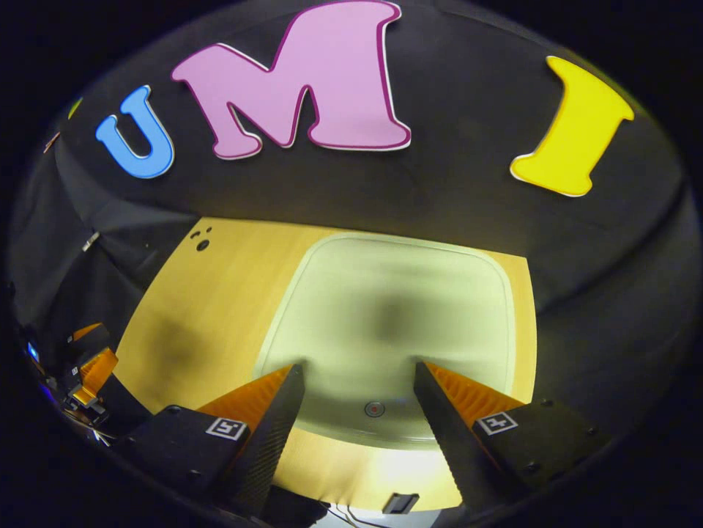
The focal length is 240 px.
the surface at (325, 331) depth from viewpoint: 0.184 m
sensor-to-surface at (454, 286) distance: 0.196 m
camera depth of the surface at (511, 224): 0.368 m
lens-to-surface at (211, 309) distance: 0.520 m
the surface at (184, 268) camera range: 0.625 m
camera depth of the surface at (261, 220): 0.679 m
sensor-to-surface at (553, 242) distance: 0.351 m
